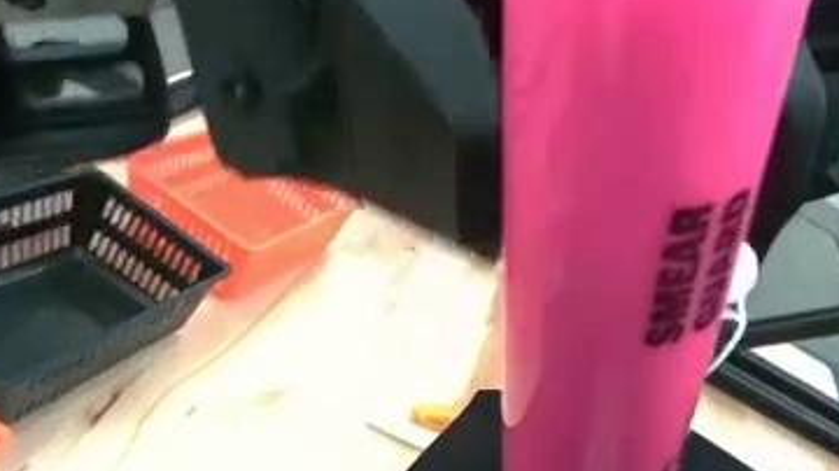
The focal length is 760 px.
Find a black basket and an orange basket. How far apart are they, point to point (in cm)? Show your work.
Black basket: pixel (38, 294), depth ≈ 43.3 cm
Orange basket: pixel (248, 201), depth ≈ 59.6 cm
Gap in the image plane ≈ 10.2 cm
Depth gap = 59.6 − 43.3 = 16.3 cm
Straight-line distance = √(gap in the image plane² + depth gap²) = √(10.2² + 16.3²) = 19.2 cm
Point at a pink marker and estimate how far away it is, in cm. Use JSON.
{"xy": [663, 225], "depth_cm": 5.2}
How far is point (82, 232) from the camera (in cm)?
46.5
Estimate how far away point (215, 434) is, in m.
0.418
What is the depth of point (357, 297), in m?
0.576
